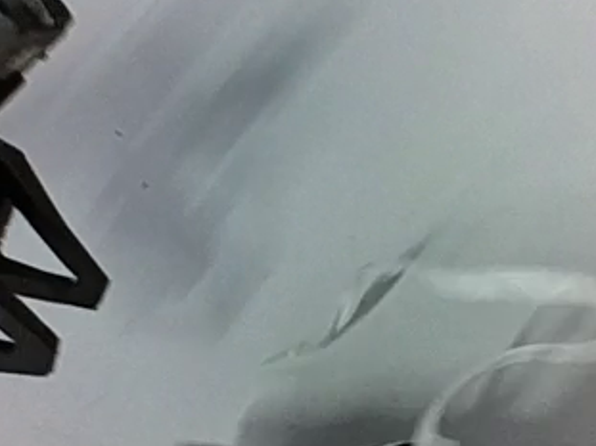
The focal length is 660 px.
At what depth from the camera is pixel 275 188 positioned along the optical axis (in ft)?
1.15

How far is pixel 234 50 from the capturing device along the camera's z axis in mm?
407

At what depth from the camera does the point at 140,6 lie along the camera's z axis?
18.55 inches

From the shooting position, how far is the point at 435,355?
27.7 centimetres

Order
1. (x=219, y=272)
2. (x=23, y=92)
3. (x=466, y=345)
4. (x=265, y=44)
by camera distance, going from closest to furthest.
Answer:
(x=466, y=345), (x=219, y=272), (x=265, y=44), (x=23, y=92)

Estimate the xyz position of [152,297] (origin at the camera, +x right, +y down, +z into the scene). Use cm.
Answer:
(-8.0, 4.0, 35.4)

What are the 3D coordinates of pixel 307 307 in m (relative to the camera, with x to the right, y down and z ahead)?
(0.004, 0.040, 0.313)

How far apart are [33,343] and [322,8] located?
26.6 centimetres

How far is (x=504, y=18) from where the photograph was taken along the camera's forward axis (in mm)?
334

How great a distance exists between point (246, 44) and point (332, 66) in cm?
6.8

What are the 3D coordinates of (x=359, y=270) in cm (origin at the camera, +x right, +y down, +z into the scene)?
(2.9, 2.3, 30.9)

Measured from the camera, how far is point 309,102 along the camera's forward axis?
363mm

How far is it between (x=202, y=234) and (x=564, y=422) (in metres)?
0.21

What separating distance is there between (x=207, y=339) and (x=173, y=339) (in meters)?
0.02

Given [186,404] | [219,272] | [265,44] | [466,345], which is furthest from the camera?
[265,44]

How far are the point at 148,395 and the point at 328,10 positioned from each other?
0.24m

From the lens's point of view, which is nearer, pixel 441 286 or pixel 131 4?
pixel 441 286

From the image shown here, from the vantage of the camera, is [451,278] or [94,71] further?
[94,71]

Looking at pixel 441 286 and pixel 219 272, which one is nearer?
pixel 441 286

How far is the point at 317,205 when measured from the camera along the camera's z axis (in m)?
0.33

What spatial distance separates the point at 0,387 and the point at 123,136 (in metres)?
0.18

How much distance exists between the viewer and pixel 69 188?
420mm

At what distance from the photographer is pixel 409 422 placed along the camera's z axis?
10.64 inches
